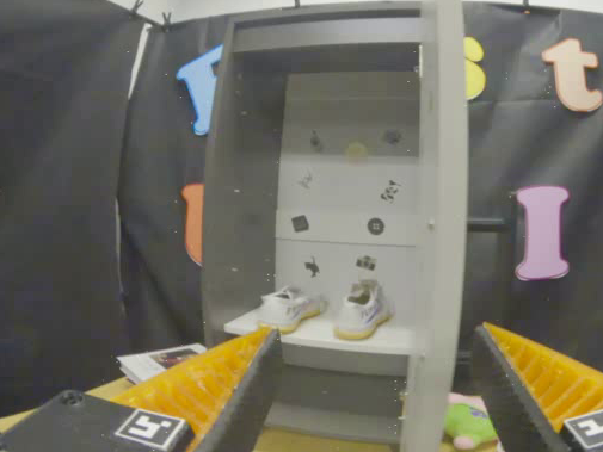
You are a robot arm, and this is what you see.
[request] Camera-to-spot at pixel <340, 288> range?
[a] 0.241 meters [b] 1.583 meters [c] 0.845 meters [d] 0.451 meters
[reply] [c] 0.845 meters
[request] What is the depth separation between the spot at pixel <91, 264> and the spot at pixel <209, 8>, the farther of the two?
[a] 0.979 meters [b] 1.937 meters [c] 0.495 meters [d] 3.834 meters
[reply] [c] 0.495 meters
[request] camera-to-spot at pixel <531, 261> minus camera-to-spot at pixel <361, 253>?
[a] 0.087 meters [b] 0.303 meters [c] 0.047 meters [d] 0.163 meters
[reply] [d] 0.163 meters
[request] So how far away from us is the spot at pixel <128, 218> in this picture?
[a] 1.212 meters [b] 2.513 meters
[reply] [a] 1.212 meters
